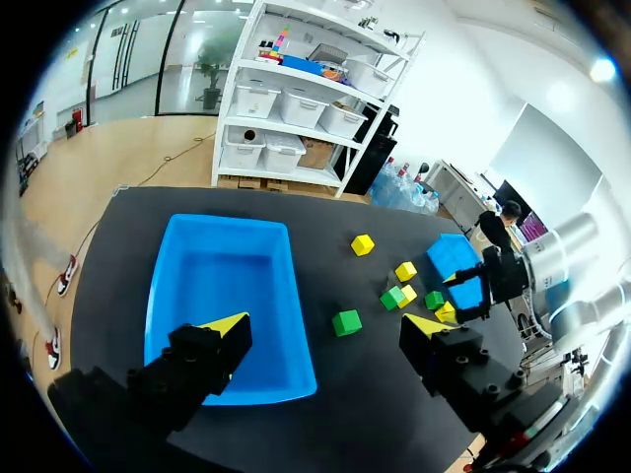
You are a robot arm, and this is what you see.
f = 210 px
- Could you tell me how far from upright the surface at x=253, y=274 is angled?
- 89 degrees
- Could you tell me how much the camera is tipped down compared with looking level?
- 42 degrees
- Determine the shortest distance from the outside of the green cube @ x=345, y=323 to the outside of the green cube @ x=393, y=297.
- 8.4 centimeters
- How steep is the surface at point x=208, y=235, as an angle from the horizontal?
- 89 degrees
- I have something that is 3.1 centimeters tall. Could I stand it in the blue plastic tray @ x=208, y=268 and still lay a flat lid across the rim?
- Yes
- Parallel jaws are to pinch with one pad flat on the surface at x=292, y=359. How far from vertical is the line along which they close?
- 87 degrees
